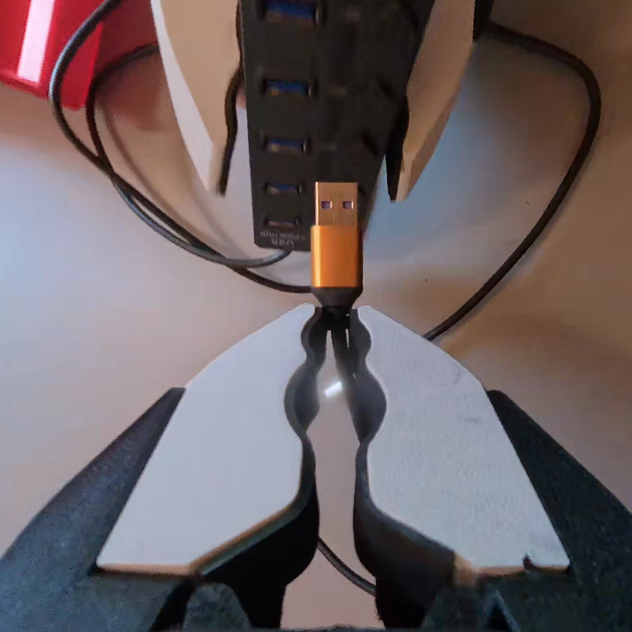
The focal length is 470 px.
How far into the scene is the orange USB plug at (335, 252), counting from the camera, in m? 0.132 m.
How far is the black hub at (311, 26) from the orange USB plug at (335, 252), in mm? 55 mm.
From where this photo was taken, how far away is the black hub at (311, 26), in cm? 12.1 cm.
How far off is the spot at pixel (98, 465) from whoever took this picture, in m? 0.079 m.
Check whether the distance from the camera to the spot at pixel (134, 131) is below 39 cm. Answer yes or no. Yes.
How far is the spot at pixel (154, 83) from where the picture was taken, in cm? 27.5 cm.
